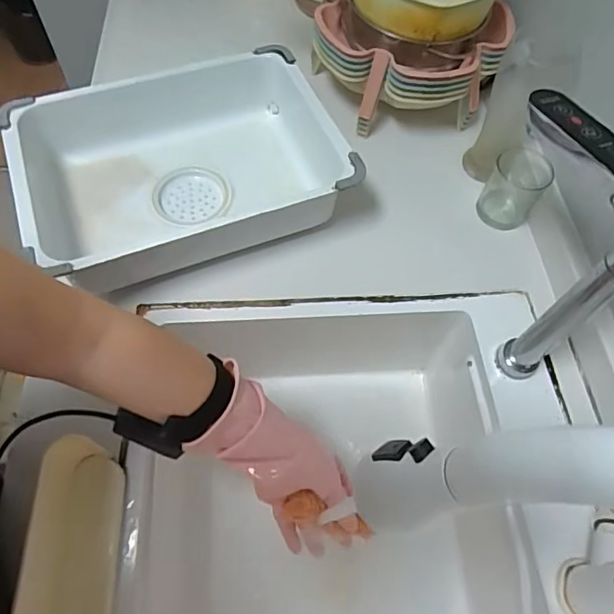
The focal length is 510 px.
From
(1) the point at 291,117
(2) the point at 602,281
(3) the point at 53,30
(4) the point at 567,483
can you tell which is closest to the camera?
(4) the point at 567,483

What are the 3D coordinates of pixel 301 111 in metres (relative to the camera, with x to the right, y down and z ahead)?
(-0.008, -0.271, 0.683)

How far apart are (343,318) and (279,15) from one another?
1.987ft

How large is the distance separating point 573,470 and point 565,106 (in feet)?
1.083

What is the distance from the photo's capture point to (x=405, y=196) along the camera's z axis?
0.754 meters

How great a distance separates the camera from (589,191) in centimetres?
56.3

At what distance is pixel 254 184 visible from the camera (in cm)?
75.7

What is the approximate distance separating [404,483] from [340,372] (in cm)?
16.8

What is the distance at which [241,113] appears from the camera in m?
0.689

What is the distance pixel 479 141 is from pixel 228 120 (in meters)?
0.342

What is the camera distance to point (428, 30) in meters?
0.568

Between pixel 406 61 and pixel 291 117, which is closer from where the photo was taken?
pixel 406 61

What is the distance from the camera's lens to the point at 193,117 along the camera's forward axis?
0.686 m

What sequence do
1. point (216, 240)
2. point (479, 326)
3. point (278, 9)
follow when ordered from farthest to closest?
point (278, 9)
point (479, 326)
point (216, 240)

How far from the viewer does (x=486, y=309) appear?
0.602m

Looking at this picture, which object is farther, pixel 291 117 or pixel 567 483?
pixel 291 117

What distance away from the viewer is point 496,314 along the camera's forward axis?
60.4 centimetres

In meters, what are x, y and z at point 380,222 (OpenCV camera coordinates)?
(0.112, -0.131, 0.774)

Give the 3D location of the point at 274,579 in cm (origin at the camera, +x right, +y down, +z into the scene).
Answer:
(-4.4, 35.8, 71.6)

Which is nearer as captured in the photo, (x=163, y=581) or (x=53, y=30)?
(x=163, y=581)

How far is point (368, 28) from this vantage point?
1.982 feet

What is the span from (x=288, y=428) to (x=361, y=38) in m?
0.485

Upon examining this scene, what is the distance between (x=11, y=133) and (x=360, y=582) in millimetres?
696
